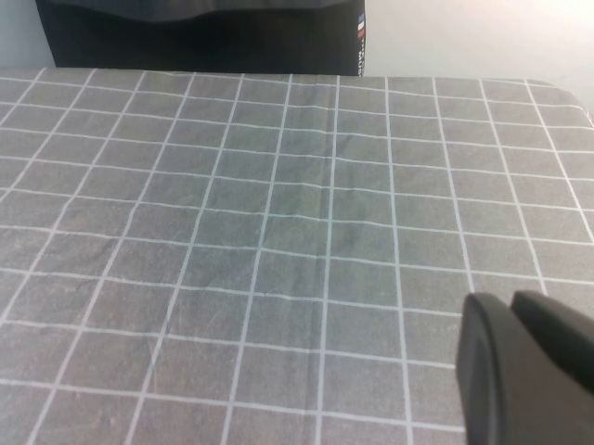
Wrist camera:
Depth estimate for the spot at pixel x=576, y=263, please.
The camera is 466 mm from the spot at pixel x=576, y=263.
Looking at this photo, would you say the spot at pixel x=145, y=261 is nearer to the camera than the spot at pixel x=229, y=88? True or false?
True.
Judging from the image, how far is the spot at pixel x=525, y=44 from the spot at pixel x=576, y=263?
Around 470 mm, point to point.
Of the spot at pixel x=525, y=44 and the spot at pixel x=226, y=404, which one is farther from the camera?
That's the spot at pixel x=525, y=44.
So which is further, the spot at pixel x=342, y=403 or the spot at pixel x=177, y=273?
the spot at pixel x=177, y=273
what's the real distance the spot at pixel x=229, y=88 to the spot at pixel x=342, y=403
~406 mm
